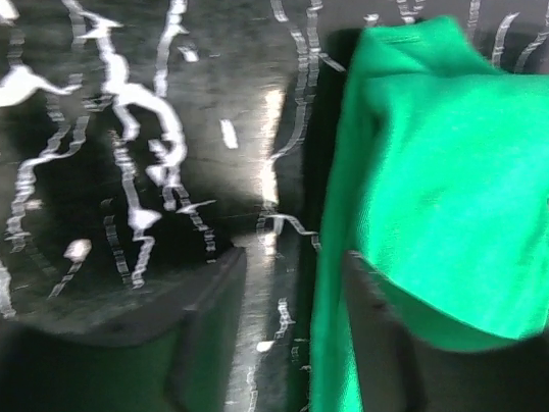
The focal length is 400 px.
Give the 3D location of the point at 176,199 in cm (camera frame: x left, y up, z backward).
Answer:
(3.3, 0.2, -13.4)

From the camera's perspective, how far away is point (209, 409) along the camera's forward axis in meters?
0.099

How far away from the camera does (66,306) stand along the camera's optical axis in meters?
0.127

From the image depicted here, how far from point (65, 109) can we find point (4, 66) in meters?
0.016

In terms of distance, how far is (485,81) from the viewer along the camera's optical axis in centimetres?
15.0

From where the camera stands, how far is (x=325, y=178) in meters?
0.163

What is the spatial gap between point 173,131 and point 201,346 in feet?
0.225

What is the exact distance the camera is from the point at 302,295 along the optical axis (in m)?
0.178

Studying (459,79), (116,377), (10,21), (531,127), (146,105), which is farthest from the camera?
(531,127)

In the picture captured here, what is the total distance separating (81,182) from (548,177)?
8.92 inches

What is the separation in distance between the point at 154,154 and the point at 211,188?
0.90 inches

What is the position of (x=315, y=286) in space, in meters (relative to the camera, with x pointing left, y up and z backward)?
(-0.019, -0.036, -0.177)

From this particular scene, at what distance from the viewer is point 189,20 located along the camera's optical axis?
11.9 cm

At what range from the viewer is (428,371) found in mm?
60

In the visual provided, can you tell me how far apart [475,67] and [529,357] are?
16.6 centimetres

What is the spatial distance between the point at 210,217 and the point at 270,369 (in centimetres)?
8.4

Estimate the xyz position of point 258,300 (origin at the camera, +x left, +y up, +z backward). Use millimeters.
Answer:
(6, -39, -166)

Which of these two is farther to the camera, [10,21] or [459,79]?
[459,79]

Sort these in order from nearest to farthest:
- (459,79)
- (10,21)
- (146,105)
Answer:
(10,21), (146,105), (459,79)

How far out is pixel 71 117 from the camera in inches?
4.40

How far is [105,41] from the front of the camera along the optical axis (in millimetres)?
110

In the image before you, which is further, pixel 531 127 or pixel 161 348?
pixel 531 127

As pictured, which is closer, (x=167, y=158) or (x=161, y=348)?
(x=161, y=348)
